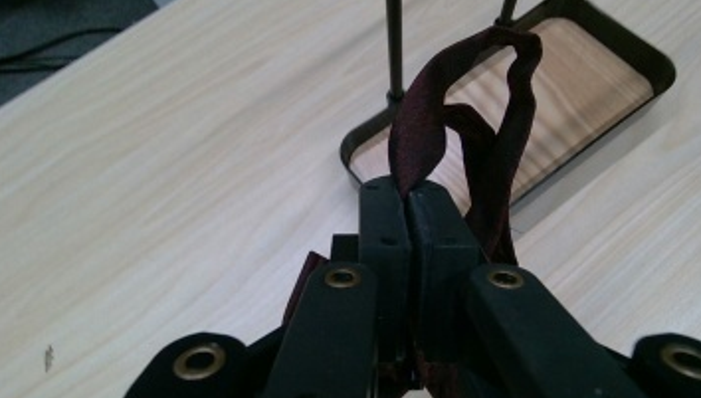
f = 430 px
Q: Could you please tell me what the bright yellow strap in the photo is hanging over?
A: The strap is dark maroon, not yellow.
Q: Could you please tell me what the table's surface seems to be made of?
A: Light wood or wood-look laminate.
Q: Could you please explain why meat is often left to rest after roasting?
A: Resting helps the meat hold on to its juices when it is sliced.
Q: Looking at this photo, is the spot at pixel column 662, row 2 farther from the camera than the spot at pixel column 585, row 244? Write 1 for yes and 0 for no.
A: 1
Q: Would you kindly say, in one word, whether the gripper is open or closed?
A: Closed
